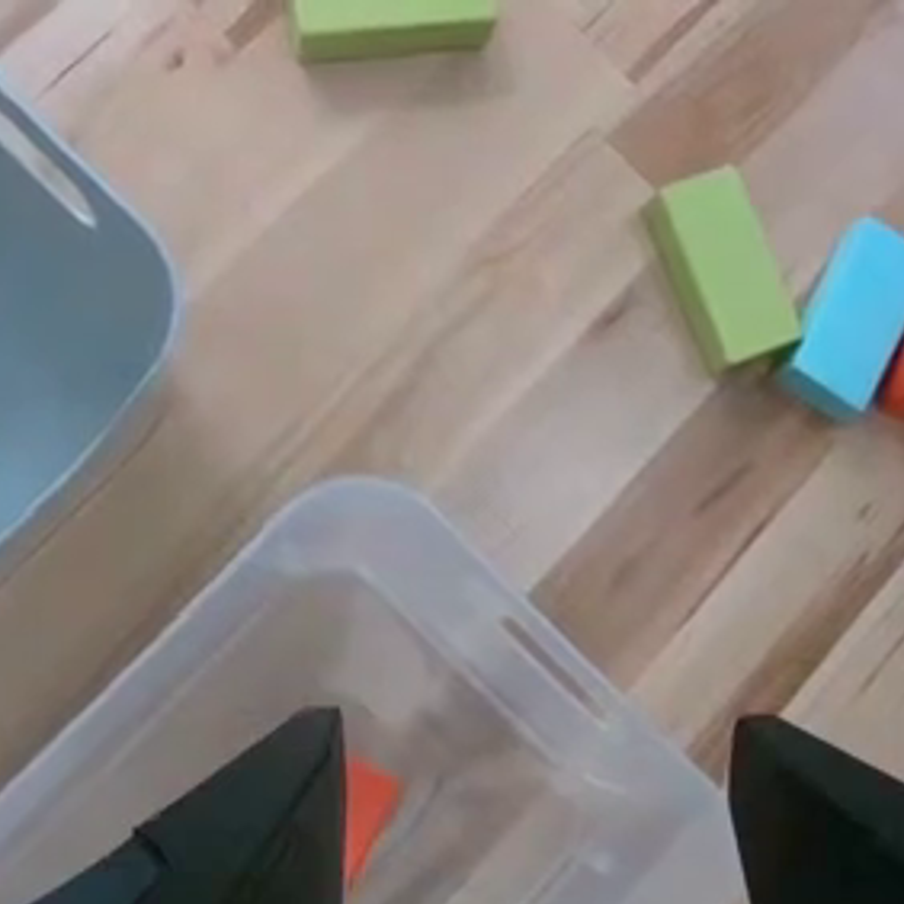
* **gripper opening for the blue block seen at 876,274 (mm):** 32
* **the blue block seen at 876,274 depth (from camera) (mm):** 342
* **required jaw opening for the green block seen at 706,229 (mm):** 34
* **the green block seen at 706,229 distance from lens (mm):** 330
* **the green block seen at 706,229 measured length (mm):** 60
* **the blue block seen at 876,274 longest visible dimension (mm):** 65
